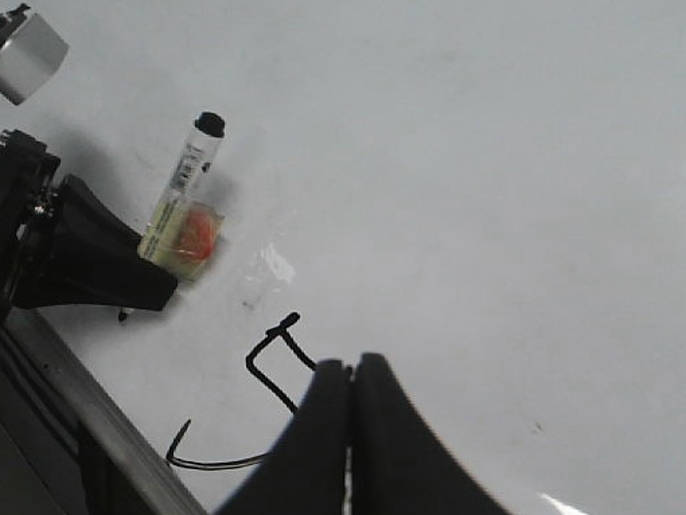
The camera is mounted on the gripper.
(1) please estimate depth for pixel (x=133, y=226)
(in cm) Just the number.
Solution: 39.5
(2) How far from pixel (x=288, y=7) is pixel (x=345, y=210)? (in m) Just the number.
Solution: 0.138
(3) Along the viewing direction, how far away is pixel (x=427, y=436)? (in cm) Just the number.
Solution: 8.6
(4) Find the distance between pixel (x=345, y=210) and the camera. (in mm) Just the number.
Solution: 347
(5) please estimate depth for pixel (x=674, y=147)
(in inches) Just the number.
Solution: 11.3
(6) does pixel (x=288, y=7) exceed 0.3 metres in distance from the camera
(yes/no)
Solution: yes
